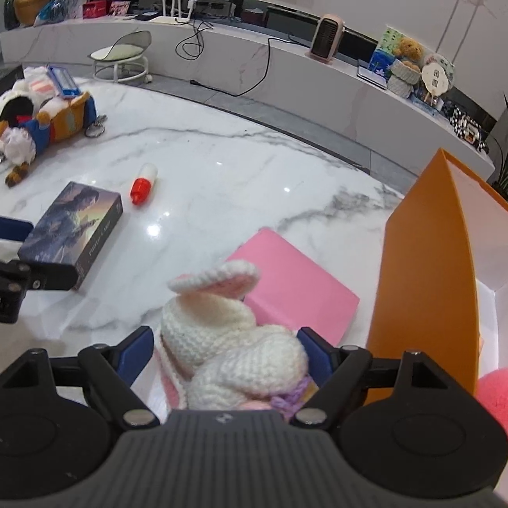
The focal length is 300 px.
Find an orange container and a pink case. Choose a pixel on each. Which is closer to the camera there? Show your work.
Orange container: at (426, 273), depth: about 17.6 cm
Pink case: at (293, 285), depth: about 21.7 cm
Comparison: 17.6 < 21.7
Closer to the camera: orange container
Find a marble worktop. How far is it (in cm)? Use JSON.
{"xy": [251, 164], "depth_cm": 32.5}
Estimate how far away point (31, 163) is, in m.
0.281
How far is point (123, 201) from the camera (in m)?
0.266
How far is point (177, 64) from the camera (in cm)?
123.8
